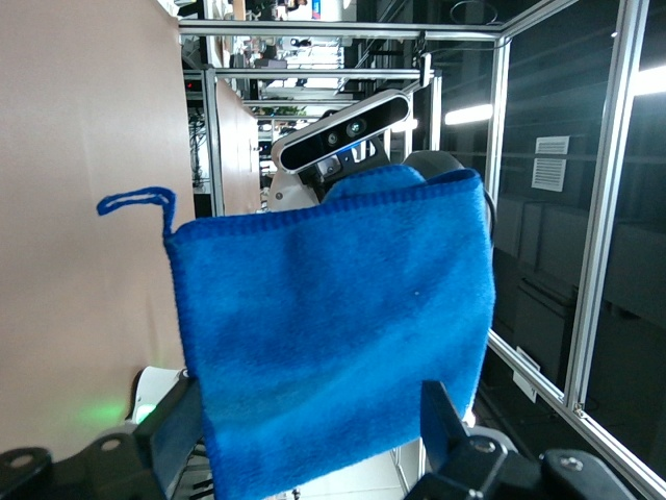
Forward gap along the gripper's pointing direction between gripper tips and the towel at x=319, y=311?
Answer:
0.6 centimetres
For the gripper to line up with the towel, what vertical move in the end effector's frame is needed?
Options: 3.8 centimetres down | 3.8 centimetres up
Answer:
3.8 centimetres up
How far do the fingertips need to slide left or right to match up with the towel?
Answer:
0.4 centimetres right
